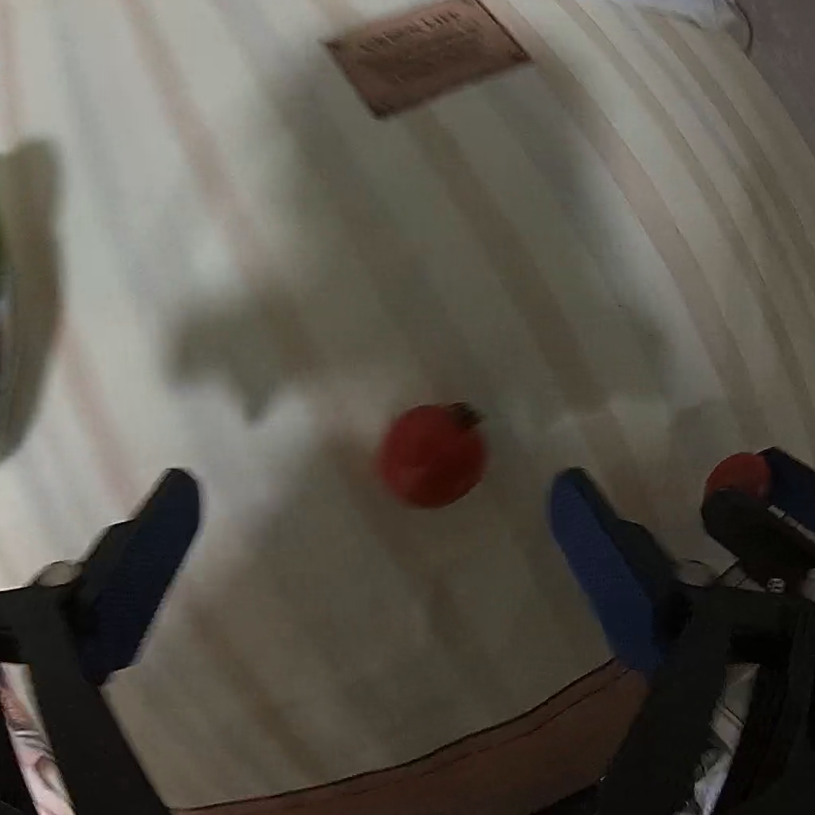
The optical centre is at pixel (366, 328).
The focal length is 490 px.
Input: Give the 3D coordinates of the brown printed card relative to the camera origin, in millimetres, with the axis convention x forward, y right, z down.
Output: (175, 22, -116)
Input: Determine the vector, in millimetres, from the camera's origin to the pomegranate, with components along x forward, y right, z down.
Output: (136, 17, 34)
